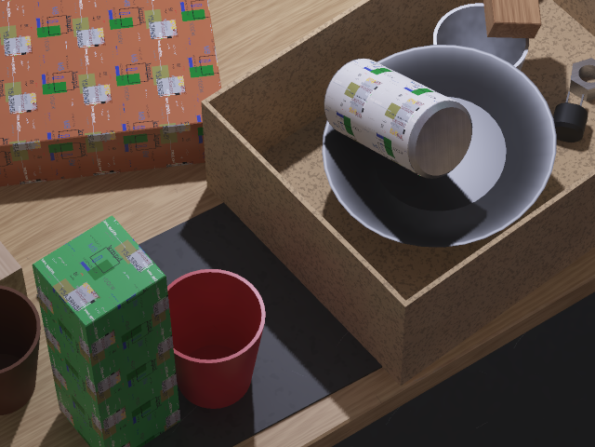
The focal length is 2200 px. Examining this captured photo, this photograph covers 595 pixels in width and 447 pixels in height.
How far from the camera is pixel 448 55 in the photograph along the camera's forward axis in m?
1.883

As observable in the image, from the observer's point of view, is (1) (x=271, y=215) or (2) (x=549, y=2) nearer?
(1) (x=271, y=215)

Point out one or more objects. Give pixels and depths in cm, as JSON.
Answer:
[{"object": "cup", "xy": [215, 331], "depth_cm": 180.6}, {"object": "can", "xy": [398, 117], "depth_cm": 175.8}]

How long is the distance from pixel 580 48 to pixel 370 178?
0.908ft

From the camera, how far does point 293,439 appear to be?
1774mm

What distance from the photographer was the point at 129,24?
1.947 meters

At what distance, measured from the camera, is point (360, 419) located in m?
1.793

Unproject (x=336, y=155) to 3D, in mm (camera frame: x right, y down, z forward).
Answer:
(32, -57, 1849)

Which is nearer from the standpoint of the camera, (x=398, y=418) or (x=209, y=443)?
(x=209, y=443)

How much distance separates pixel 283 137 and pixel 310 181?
0.051m

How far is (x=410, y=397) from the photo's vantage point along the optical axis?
71.62 inches

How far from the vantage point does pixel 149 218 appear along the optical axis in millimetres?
1899

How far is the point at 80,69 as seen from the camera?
75.54 inches

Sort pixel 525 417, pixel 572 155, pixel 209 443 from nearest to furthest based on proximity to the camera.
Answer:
pixel 209 443 → pixel 572 155 → pixel 525 417

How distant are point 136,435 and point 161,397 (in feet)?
0.136

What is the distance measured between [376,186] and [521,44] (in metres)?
0.194

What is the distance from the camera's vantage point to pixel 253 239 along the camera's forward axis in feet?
6.177

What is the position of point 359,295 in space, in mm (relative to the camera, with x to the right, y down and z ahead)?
(50, 58, 1768)
